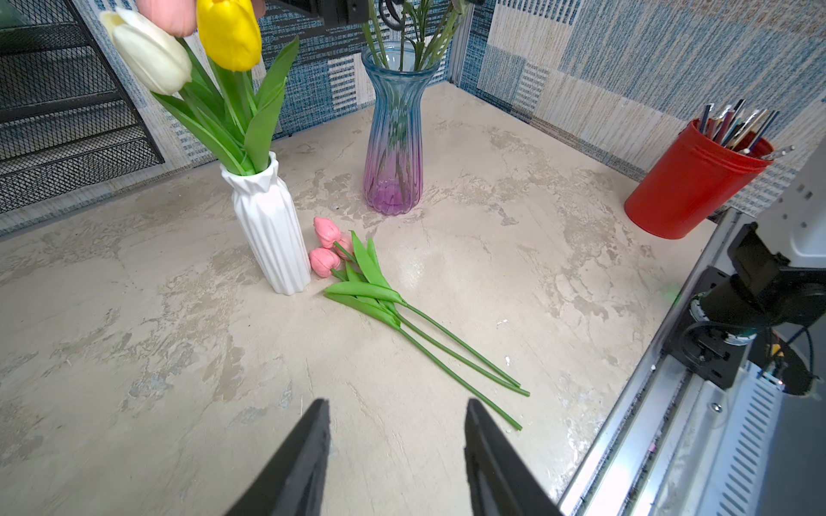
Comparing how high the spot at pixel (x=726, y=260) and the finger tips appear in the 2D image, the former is higher.
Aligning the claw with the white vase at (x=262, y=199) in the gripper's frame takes 13.4 cm to the left and 0.1 cm up.
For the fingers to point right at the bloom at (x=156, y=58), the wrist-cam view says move up.
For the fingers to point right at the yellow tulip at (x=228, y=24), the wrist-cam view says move up.
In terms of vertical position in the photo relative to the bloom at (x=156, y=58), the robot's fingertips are further down.
